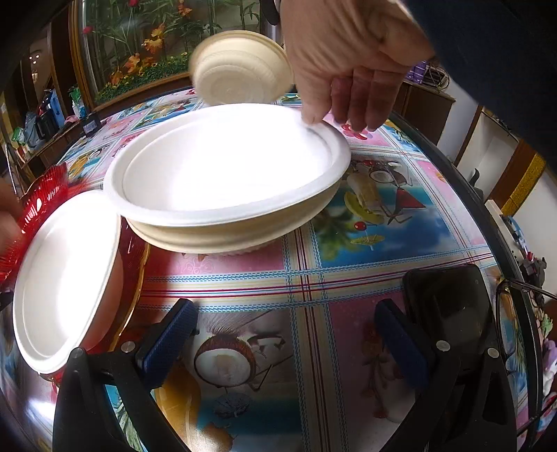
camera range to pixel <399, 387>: 8.4 cm
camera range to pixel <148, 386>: 5.0 cm
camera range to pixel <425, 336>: 6.7 cm
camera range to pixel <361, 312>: 11.3 cm
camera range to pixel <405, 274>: 12.6 cm
